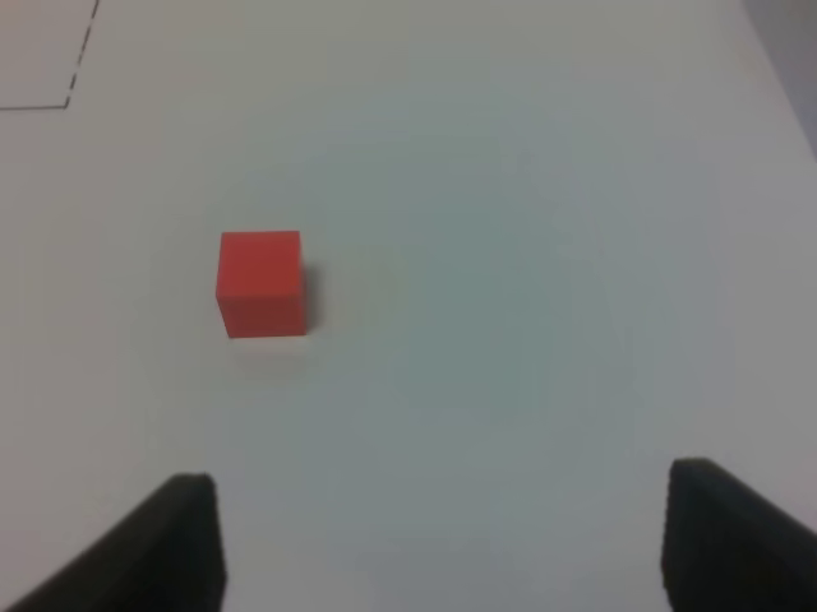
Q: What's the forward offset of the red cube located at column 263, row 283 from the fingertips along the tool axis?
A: roughly 0.258 metres
